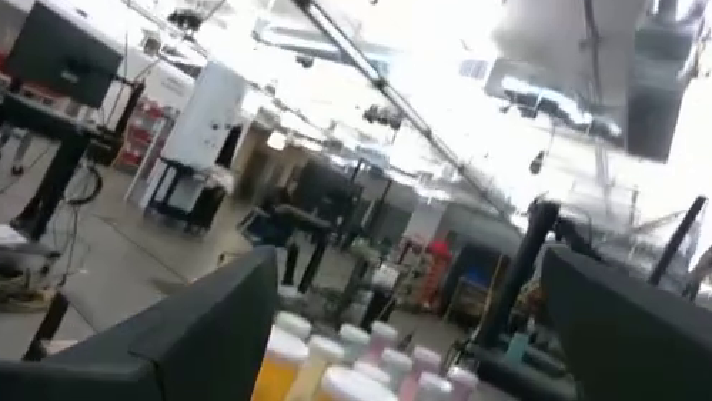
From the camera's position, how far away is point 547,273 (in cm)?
10.4

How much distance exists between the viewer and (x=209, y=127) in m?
4.099

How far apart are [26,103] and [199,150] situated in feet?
4.768

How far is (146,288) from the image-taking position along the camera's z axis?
2.911m

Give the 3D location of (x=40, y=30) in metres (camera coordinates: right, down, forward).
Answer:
(-1.784, -0.963, 2.620)

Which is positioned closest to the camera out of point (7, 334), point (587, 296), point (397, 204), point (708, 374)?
point (708, 374)

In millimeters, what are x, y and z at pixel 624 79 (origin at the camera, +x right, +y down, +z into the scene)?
(1952, -882, 3250)

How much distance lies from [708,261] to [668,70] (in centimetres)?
205.8

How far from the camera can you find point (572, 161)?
4296mm

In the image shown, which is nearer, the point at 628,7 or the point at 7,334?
the point at 7,334

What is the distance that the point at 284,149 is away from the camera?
15.585ft

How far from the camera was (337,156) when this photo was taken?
4.755m

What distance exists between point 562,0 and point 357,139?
2.417 metres

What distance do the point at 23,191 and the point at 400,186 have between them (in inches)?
124.06

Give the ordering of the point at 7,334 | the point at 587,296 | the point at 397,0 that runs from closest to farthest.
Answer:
the point at 587,296 < the point at 7,334 < the point at 397,0

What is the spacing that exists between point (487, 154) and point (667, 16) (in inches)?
88.65

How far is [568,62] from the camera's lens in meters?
3.366

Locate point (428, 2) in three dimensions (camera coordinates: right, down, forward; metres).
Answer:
(0.538, -1.464, 3.340)

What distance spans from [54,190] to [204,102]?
143.0cm

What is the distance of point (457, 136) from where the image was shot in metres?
4.540

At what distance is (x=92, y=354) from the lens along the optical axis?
0.061m

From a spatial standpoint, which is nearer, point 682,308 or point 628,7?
point 682,308

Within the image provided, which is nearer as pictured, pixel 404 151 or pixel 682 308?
pixel 682 308
